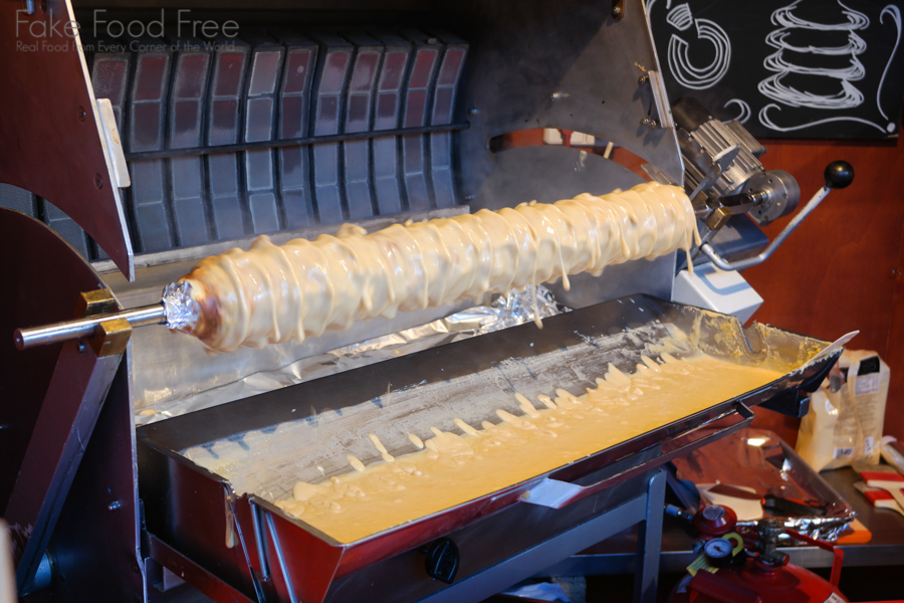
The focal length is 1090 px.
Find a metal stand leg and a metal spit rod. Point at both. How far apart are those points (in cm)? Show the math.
Metal stand leg: pixel (56, 450), depth ~ 149.4 cm
Metal spit rod: pixel (85, 327), depth ~ 140.6 cm
Gap across the image ~ 18.4 cm
Depth gap = 149.4 - 140.6 = 8.8 cm
Distance = sqrt(gap across the image**2 + depth gap**2) = sqrt(18.4**2 + 8.8**2) = 20.4 cm
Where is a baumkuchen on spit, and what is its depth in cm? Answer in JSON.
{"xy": [426, 262], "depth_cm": 174.3}
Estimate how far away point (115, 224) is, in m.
1.43
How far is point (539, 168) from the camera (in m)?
2.30
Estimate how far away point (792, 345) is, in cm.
202.0
